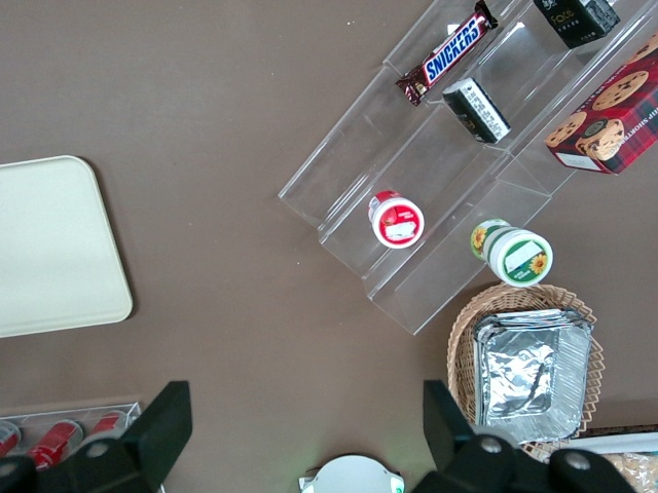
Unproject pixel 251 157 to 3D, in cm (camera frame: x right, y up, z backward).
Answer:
(-11.9, 12.2, -58.0)

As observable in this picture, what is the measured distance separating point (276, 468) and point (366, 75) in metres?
0.671

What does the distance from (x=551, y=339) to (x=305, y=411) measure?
0.408 metres

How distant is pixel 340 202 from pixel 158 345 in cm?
37.2

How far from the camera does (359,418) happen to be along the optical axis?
707mm

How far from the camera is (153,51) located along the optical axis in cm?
53.9

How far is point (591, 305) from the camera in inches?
26.12

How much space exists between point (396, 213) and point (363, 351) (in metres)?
0.350

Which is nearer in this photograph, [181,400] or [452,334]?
[181,400]

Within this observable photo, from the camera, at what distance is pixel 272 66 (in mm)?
547

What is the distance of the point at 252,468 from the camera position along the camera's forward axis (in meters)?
0.729

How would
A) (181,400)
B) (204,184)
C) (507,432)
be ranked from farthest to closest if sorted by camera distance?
(507,432)
(204,184)
(181,400)

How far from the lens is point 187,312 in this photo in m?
0.644

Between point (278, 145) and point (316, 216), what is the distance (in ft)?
0.378

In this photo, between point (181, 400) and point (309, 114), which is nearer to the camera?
point (181, 400)

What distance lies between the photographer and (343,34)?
0.540m

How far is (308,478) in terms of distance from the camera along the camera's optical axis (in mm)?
728

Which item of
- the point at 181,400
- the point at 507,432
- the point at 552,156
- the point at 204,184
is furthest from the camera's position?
the point at 507,432

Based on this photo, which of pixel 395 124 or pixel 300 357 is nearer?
pixel 395 124

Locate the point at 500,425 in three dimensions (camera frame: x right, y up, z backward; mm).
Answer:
(253, -280, -630)

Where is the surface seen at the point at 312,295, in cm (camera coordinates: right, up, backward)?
(-3.6, -8.1, -64.1)

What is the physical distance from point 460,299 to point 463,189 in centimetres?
18.0

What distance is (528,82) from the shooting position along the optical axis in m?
0.555
